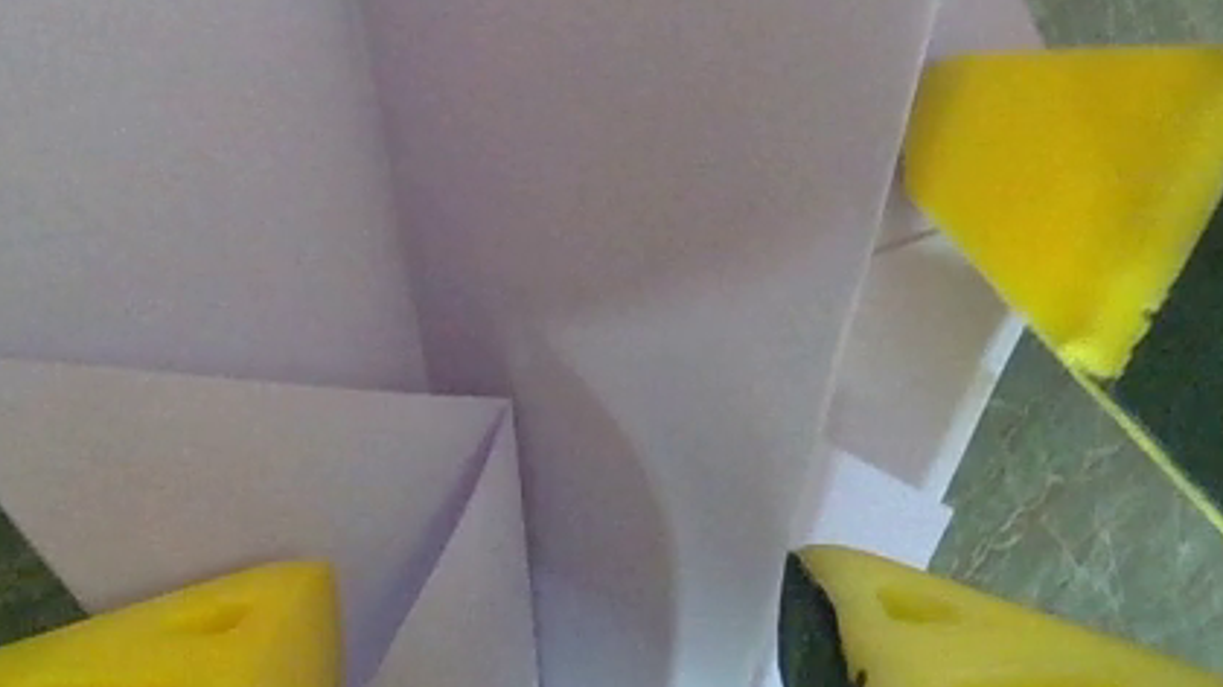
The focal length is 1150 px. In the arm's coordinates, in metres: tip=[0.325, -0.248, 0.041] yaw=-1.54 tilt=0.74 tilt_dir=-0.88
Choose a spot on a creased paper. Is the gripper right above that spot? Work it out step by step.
Creased paper: at (502, 10)
Where the gripper would land: (456, 554)
Offset right in the picture: about 0.007 m
Offset up in the picture: about 0.051 m
Picture right, in the arm's axes = (cos(yaw), sin(yaw)) = (cos(-1.54), sin(-1.54)) = (0.031, -1.000)
Picture up, in the arm's axes = (-sin(yaw), cos(yaw)) = (1.000, 0.031)
Move = offset right * picture right + offset up * picture up = 0.007 * (0.031, -1.000) + 0.051 * (1.000, 0.031) = (0.051, -0.005) m
Target = tip + move = (0.325, -0.248) + (0.051, -0.005) = (0.376, -0.253) m
Distance to move = sqrt(0.051^2 + (-0.005)^2) = 0.051 m
Lined up (within 0.02 m)? 0.051 >= 0.02, so no
